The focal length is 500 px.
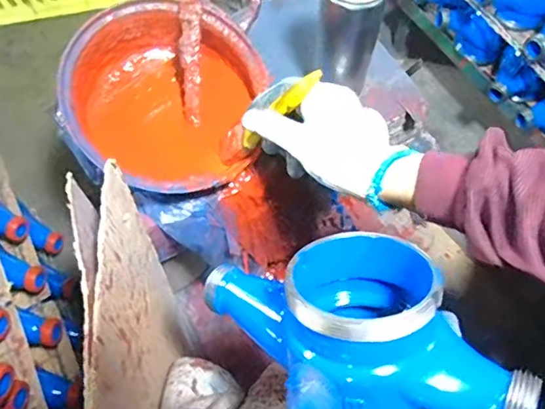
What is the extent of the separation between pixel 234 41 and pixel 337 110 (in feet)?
0.56

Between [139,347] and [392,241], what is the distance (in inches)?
7.95

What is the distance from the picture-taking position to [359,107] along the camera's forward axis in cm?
42.6

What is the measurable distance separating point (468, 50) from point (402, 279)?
0.64 m

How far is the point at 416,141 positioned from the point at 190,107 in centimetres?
49.5

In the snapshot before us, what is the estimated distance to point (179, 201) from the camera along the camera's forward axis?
52.3 centimetres

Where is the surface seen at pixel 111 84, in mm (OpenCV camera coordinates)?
(-180, -134, 561)

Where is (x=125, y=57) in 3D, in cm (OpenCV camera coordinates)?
(-16.5, -16.5, 56.4)

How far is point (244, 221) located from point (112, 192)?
8.78 inches

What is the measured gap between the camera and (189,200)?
52.4 cm

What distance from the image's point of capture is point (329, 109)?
0.42 metres

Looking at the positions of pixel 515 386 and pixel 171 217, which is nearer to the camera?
pixel 515 386

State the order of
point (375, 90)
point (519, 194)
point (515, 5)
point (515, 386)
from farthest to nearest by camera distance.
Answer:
point (515, 5) → point (375, 90) → point (519, 194) → point (515, 386)

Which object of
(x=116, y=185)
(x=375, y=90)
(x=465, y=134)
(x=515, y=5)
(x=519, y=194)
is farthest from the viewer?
(x=465, y=134)

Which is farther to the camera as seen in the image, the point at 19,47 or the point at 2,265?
the point at 19,47

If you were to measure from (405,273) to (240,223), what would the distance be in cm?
31.3

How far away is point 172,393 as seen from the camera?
1.286ft

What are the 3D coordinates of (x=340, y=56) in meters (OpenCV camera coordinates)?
(0.077, -0.166, 0.561)

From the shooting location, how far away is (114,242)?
1.155 feet

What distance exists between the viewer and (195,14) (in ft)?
1.67

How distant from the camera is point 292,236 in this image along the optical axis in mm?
659

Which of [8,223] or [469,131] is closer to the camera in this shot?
[8,223]

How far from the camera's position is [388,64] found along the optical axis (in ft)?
2.06
